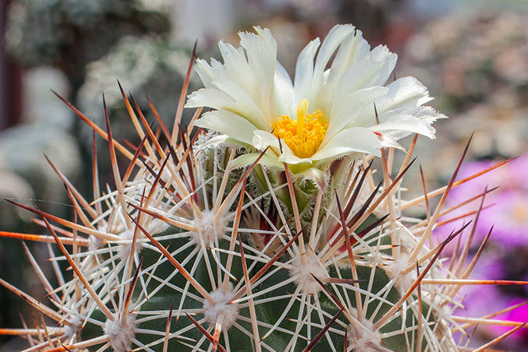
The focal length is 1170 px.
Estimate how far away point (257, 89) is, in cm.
15.4
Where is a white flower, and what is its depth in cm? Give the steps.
Location: (313, 99)
Opposite edges: (194, 92), (439, 115)
Apparent span = √((439 − 194)² + (115 − 92)²) = 246 px
Physical span ≈ 3.2 cm
Distance = focal length × physical span / apparent span = 1170 × 3.2 / 246 = 15.2 cm
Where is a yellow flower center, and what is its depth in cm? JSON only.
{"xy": [301, 131], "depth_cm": 15.4}
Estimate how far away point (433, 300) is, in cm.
16.5
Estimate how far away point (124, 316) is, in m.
0.152
